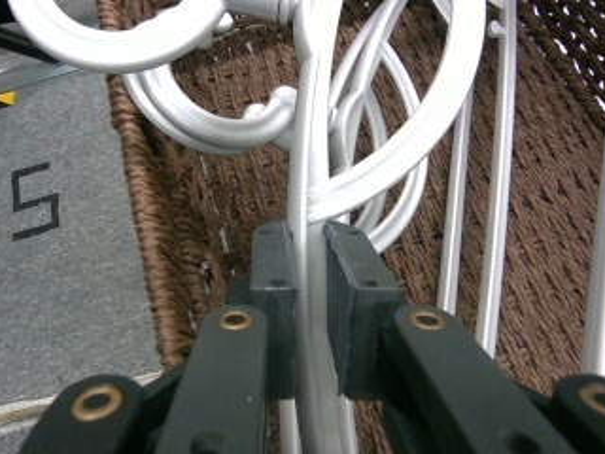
Am I right that the spot at pixel (284,195) is closer to the camera than the spot at pixel (29,401), or not?
yes
Am I right that the spot at pixel (99,284) is closer to the camera than the spot at pixel (263,250), or not?
no
Am I right that the spot at pixel (99,193) is closer to the camera than the spot at pixel (433,36), or not?
no
60 centimeters — is the spot at pixel (494,161) closer than that to the camera?
yes
How far apart, point to point, are the spot at pixel (99,284) and the spot at pixel (433,36)? Measure in centimetres.
The spot at pixel (99,284) and the spot at pixel (433,36) sit about 87.1 centimeters from each other.
Judging from the image, how far is the spot at pixel (494,161) from the spot at pixel (284,195)? Measure in centimetres.
The spot at pixel (284,195) lies at a distance from the spot at pixel (494,161) of about 12.9 centimeters.
